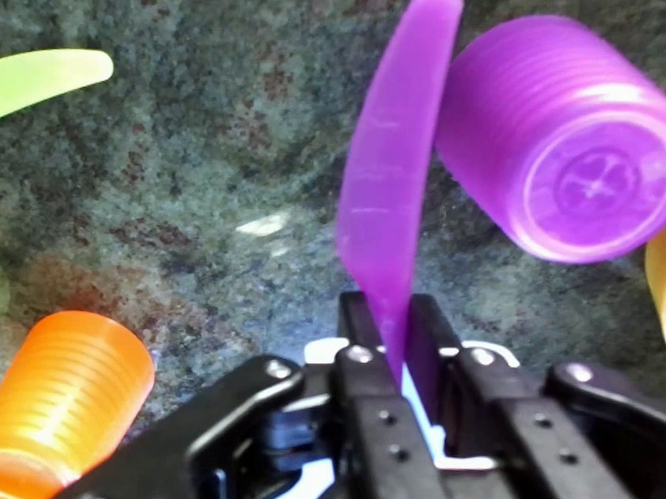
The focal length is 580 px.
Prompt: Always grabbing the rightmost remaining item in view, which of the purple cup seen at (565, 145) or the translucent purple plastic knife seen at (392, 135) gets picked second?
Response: the translucent purple plastic knife

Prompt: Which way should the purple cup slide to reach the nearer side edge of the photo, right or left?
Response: right

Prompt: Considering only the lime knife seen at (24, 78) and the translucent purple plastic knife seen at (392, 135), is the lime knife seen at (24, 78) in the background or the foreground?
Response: the background

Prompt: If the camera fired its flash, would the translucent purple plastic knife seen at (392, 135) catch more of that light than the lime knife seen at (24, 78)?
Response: yes

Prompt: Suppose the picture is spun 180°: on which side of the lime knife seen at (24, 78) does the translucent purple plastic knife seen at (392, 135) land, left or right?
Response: left

